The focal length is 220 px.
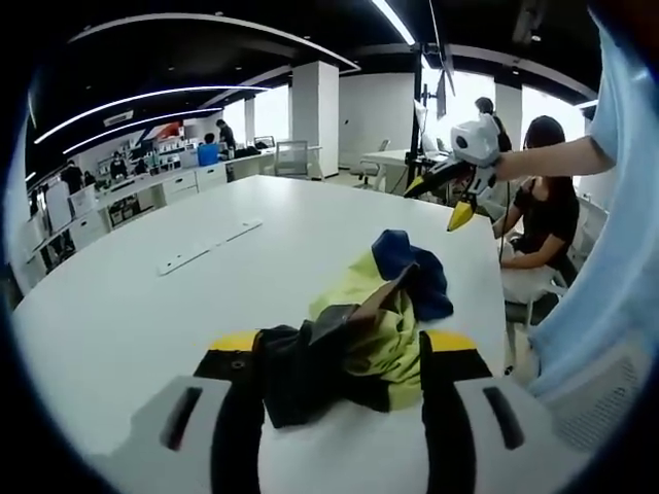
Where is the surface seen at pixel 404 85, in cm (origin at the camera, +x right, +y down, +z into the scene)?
(141.2, -343.2, 374.7)

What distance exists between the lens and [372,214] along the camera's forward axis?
59.8 centimetres

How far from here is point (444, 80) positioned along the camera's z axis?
1119 millimetres

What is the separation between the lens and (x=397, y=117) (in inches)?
162.83

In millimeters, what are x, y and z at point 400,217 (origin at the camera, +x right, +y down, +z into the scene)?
(165, -65, 583)

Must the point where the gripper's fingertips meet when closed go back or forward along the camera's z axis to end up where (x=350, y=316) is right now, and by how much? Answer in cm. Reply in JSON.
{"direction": "forward", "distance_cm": 4.0}

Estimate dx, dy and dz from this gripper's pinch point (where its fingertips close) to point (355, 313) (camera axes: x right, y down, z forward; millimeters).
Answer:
(15, 8, 44)

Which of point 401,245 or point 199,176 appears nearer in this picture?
point 401,245

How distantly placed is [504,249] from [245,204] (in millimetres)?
1106

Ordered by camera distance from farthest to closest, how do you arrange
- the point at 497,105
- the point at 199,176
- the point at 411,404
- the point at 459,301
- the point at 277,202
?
the point at 497,105, the point at 199,176, the point at 277,202, the point at 459,301, the point at 411,404

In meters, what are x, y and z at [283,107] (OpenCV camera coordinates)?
(-1.488, -3.517, 4.797)

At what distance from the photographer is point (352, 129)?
4699 mm

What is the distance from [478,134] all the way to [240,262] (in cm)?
46.7

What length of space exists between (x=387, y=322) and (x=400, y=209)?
19.84 inches

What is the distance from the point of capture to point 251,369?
0.234 feet

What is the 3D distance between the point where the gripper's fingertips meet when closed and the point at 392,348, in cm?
8.9

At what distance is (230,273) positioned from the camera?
34.9 cm

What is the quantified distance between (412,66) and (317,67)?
206.1 centimetres

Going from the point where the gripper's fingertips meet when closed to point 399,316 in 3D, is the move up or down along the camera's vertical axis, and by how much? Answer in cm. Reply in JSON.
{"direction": "down", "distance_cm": 2.8}

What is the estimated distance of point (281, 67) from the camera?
3.57 meters

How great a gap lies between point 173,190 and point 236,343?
2.33 metres

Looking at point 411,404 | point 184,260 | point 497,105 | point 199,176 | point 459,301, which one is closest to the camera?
point 411,404

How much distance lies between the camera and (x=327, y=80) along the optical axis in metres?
3.60

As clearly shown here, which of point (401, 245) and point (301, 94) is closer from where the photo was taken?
point (401, 245)

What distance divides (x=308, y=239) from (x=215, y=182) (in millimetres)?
2188

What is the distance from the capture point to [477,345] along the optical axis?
215mm

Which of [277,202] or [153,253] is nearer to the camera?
[153,253]
